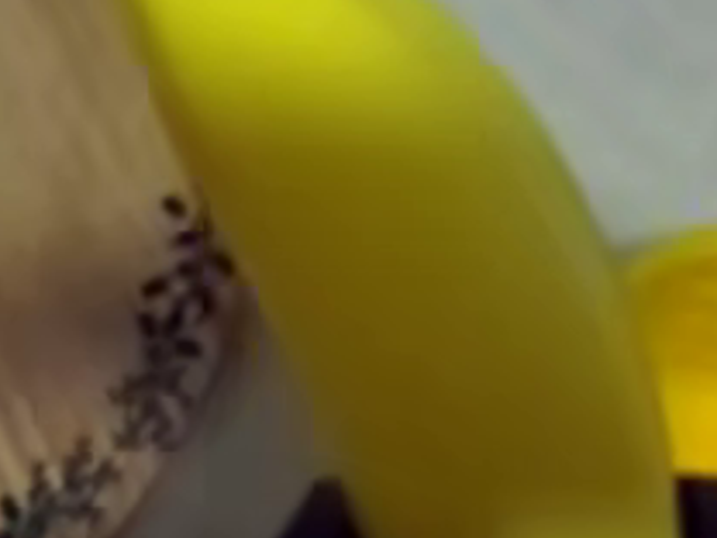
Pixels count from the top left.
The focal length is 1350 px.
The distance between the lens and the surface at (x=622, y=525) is 11.0cm.
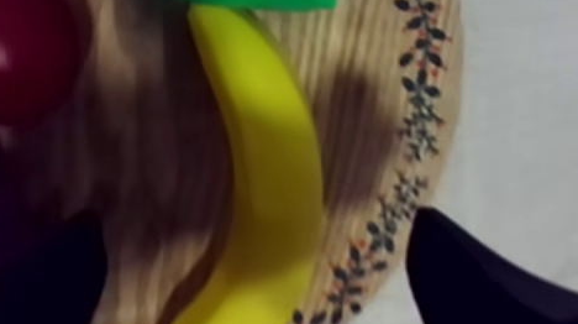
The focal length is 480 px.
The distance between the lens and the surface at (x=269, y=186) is 15.3cm.
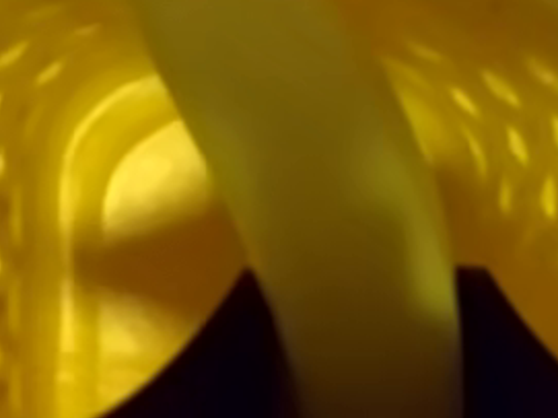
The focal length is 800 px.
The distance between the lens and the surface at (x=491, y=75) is 19.1cm.
